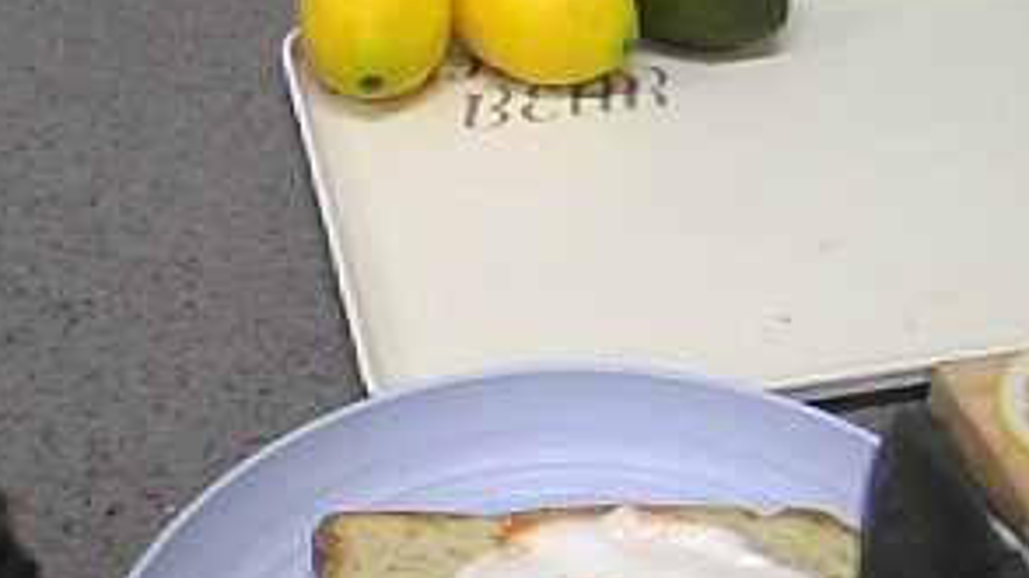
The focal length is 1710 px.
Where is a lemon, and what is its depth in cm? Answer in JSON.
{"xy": [540, 5], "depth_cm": 62.2}
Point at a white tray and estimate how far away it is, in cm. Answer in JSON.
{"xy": [852, 204], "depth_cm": 58.4}
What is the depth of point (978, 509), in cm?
10.4
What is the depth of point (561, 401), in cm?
46.1
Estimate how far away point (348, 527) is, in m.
0.425
